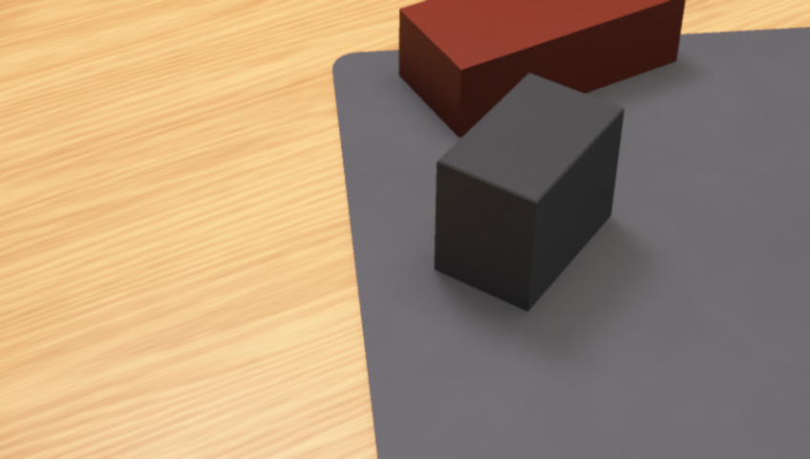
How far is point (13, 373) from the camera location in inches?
24.67

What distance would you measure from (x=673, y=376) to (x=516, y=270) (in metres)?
0.079

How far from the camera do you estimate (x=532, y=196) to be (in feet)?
2.010

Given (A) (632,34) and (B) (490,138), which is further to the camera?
(A) (632,34)

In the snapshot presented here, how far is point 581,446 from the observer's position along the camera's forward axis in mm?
596

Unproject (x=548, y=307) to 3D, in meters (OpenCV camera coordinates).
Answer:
(0.062, 0.034, 0.654)

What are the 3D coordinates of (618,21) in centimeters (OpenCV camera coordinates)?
(10.6, -10.3, 75.2)

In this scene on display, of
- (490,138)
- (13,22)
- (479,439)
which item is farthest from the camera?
(13,22)

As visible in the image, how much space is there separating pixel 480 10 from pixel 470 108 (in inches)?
2.12

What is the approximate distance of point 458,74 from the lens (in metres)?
0.720

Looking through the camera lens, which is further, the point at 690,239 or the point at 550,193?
the point at 690,239

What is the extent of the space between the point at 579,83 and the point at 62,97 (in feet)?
0.860

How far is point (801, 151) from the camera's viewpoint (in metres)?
0.736

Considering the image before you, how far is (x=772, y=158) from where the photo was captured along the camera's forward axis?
28.82 inches

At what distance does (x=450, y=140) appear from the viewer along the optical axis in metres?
0.742

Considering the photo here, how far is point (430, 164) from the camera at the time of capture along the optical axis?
2.385ft

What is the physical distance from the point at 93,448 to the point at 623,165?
28.7 centimetres
